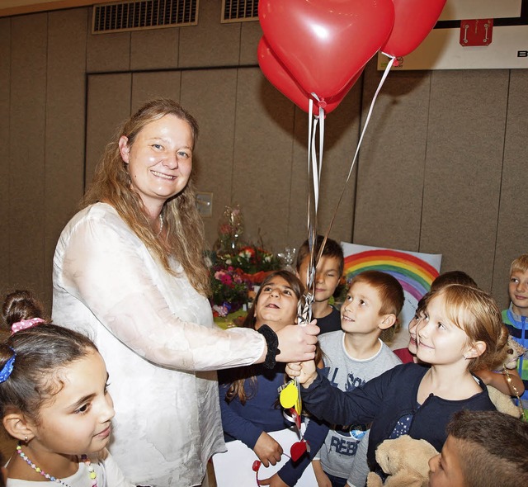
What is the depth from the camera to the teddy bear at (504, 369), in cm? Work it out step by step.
Opposite edges: (509, 336), (514, 416)
Physical size parallel to the image plane ≈ 22.9 cm
Size in pixels = √((514 - 509)² + (416 - 336)²) = 80 px
Focal length ≈ 510 px
Distance from the camera = focal length · physical size / size in pixels = 510 · 22.9 / 80 = 146.0 cm
